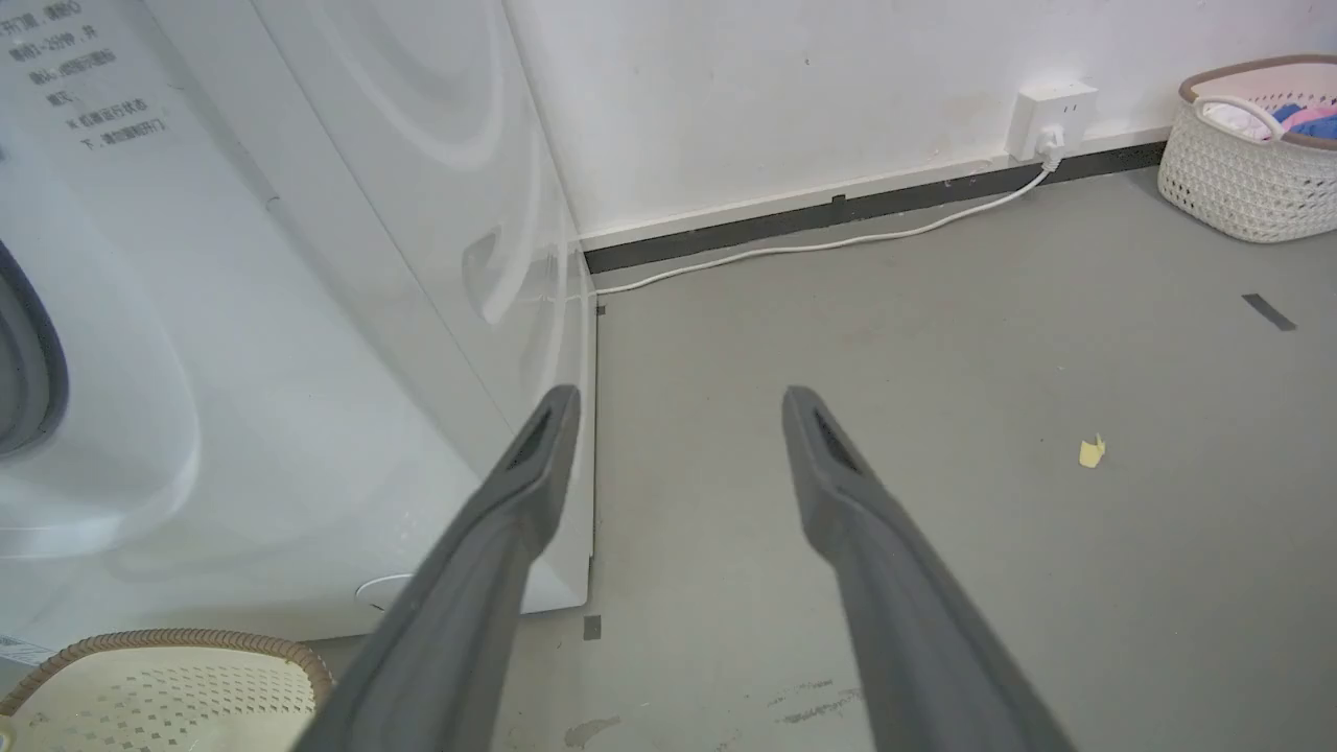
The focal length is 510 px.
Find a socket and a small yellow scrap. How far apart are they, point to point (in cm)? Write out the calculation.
Socket: pixel (1051, 106), depth: about 67.8 cm
Small yellow scrap: pixel (1093, 450), depth: about 49.5 cm
Difference in the image plane: about 45.4 cm
Depth difference = 67.8 - 49.5 = 18.3 cm
Straight-line distance = sqrt(difference in the image plane^2 + depth difference^2) = sqrt(45.4^2 + 18.3^2) = 48.9 cm
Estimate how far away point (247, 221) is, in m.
0.172
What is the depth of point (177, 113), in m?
0.147
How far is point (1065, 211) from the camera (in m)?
0.734
